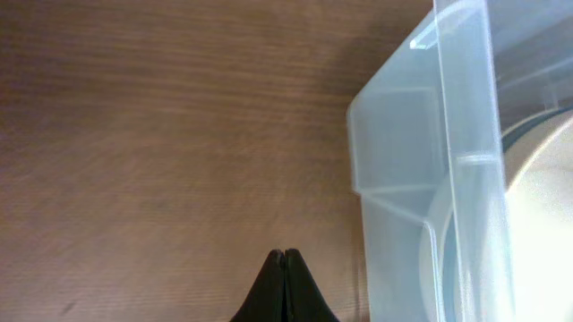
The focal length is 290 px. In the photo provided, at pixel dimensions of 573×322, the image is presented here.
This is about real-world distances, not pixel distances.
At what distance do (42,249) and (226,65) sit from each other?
0.553ft

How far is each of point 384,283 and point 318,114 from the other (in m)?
0.127

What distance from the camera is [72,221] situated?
0.609ft

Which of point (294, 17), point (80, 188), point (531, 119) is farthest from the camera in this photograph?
point (294, 17)

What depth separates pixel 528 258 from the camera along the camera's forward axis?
0.658 feet

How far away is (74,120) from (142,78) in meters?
0.051

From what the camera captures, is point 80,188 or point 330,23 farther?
point 330,23

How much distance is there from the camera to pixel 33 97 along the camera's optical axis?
0.186 metres

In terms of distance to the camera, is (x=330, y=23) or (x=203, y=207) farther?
(x=330, y=23)

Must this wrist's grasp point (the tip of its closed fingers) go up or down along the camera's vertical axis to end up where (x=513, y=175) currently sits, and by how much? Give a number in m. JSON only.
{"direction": "up", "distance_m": 0.027}

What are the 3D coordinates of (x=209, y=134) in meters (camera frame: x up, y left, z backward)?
(0.019, 0.054, -0.201)

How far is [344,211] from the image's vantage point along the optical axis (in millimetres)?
212

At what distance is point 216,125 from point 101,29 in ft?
0.329

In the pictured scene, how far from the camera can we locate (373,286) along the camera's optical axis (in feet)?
0.683

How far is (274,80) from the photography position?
0.210 metres

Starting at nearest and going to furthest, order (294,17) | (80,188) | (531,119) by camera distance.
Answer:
(531,119), (80,188), (294,17)

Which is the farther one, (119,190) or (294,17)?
(294,17)

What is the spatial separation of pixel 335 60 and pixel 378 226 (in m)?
0.125

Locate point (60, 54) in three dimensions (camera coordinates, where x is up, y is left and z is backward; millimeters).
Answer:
(71, 150, -190)

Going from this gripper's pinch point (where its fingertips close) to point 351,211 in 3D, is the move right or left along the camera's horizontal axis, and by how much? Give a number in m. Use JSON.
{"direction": "right", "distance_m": 0.048}

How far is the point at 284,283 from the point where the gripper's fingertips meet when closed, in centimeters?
2.6

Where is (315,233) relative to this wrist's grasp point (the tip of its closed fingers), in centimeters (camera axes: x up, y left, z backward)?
(-1.8, -2.1, -11.3)

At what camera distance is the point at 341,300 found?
0.681ft

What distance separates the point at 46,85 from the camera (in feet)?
0.616

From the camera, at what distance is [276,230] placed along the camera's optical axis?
0.669 feet

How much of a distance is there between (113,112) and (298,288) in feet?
0.604

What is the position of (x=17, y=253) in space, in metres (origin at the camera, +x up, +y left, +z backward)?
(-0.058, 0.169, -0.180)
